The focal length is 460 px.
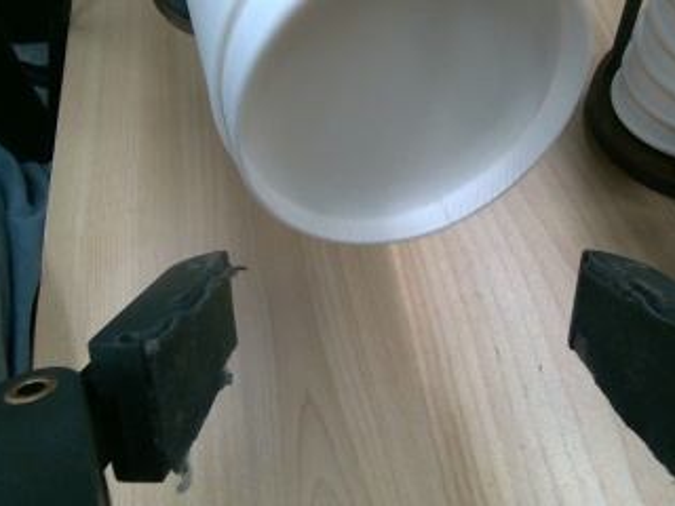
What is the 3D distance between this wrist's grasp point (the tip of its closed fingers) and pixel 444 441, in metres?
0.092

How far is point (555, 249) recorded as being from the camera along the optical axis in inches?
7.78

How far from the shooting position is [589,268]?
86mm

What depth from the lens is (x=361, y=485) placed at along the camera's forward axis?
0.170 metres

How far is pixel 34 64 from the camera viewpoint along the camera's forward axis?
1044 mm

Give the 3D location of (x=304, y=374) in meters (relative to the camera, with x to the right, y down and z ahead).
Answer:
(-0.013, 0.051, 0.193)

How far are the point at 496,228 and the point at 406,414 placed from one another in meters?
0.092

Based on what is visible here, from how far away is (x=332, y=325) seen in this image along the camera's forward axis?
0.201 meters

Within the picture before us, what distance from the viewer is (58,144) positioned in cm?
28.4

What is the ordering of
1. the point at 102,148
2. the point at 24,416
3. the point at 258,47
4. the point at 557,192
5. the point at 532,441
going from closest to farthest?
the point at 24,416, the point at 258,47, the point at 532,441, the point at 557,192, the point at 102,148

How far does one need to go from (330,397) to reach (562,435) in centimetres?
9.0

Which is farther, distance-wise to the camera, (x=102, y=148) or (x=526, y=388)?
(x=102, y=148)

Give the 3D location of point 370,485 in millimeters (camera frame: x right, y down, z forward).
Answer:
(12, 87, 169)

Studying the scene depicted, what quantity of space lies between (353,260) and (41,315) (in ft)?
0.507

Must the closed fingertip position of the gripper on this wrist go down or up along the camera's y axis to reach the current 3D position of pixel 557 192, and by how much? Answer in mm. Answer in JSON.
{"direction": "up", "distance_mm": 35}

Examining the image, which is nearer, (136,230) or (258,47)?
(258,47)

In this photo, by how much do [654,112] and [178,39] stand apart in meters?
0.284

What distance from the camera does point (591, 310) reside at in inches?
3.35

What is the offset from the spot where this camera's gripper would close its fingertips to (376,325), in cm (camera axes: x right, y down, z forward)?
(0.1, 2.5, 8.5)

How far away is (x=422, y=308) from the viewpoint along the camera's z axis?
0.196m

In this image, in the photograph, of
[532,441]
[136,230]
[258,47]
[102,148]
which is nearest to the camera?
[258,47]

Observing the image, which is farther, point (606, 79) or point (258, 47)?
point (606, 79)

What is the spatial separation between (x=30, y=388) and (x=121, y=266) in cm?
18.0

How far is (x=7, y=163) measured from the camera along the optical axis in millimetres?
303

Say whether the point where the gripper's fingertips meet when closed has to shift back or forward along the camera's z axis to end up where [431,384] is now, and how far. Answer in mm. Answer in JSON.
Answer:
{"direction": "forward", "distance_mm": 70}

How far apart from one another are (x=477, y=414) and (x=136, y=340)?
145 millimetres

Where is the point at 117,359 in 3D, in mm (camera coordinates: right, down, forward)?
(-31, 15, 66)
